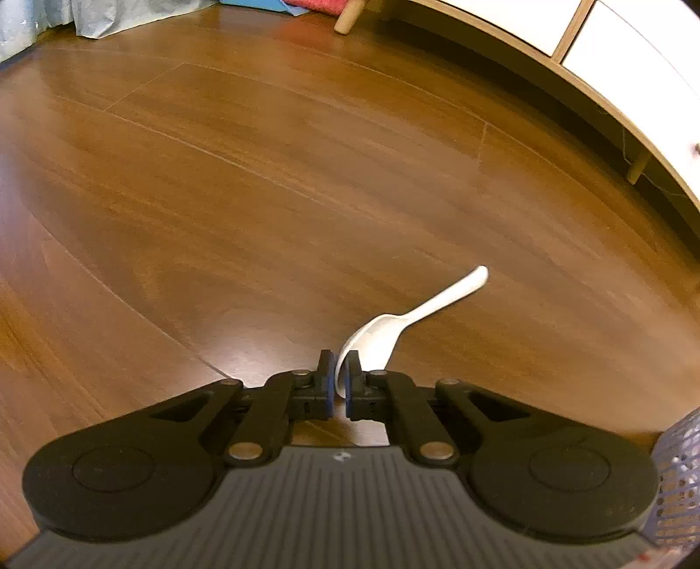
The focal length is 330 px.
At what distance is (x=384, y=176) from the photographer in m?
0.278

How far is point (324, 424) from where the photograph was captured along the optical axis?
0.541 ft

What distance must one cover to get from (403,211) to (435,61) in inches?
16.83

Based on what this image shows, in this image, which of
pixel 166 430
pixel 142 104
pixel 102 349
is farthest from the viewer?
pixel 142 104

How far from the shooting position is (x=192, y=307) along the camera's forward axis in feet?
0.605

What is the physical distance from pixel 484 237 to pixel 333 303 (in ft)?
0.500

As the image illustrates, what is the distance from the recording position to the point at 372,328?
0.627ft

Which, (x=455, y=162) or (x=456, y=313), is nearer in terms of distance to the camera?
(x=456, y=313)

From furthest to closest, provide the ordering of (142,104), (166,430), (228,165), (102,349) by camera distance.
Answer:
(142,104), (228,165), (102,349), (166,430)

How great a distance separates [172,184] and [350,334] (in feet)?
0.593

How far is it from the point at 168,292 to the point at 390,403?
6.26 inches

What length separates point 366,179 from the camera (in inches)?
10.64

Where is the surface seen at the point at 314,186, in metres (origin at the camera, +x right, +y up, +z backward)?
(-0.020, 0.071, -0.254)

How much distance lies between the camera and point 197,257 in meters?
0.202

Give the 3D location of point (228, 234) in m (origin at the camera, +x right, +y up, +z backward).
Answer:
(-0.077, 0.028, -0.216)

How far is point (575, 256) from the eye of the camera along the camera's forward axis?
0.947 ft

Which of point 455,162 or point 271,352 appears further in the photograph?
point 455,162

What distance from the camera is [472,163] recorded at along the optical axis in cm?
32.2

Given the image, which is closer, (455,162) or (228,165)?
(228,165)

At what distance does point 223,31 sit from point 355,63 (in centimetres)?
25.7

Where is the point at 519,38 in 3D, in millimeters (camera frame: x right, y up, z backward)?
(275, 361, -340)

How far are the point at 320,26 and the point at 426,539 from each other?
0.685 metres

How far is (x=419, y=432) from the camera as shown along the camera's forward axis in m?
0.065
